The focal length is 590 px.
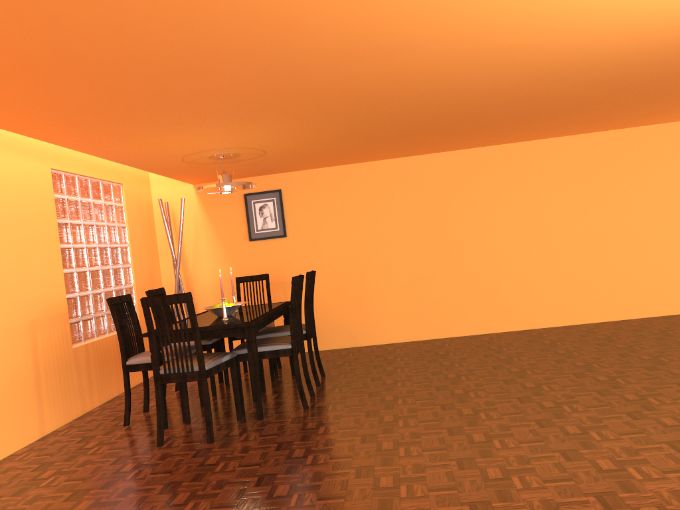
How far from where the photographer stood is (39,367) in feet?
12.0

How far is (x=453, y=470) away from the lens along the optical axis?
7.73 ft

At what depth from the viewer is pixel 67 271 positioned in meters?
4.14

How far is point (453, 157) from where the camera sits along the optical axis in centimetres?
544

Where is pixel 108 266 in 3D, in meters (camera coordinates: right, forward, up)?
(-1.85, 4.71, -0.09)

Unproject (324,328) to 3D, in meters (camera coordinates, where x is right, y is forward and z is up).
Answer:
(-0.15, 5.58, -0.69)

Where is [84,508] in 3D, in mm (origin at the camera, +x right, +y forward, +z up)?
(-1048, 2411, -1037)

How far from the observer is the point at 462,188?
543cm

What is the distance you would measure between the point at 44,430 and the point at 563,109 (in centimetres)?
399

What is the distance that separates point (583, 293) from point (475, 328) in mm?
1017

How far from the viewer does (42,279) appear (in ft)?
12.4

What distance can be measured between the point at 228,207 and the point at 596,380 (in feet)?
11.8

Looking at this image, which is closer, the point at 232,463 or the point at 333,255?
the point at 232,463

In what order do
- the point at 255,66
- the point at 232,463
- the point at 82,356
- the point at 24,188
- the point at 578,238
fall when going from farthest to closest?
the point at 578,238 → the point at 82,356 → the point at 24,188 → the point at 232,463 → the point at 255,66

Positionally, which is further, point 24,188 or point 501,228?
point 501,228

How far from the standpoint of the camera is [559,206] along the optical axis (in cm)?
536

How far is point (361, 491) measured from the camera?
226 centimetres

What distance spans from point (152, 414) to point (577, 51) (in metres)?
3.27

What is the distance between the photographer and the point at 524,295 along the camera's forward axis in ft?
17.7

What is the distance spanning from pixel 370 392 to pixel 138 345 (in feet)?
5.08

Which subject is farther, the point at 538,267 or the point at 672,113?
the point at 538,267

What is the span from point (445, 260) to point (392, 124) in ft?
6.27

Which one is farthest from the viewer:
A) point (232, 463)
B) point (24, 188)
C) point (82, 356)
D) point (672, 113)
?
point (672, 113)
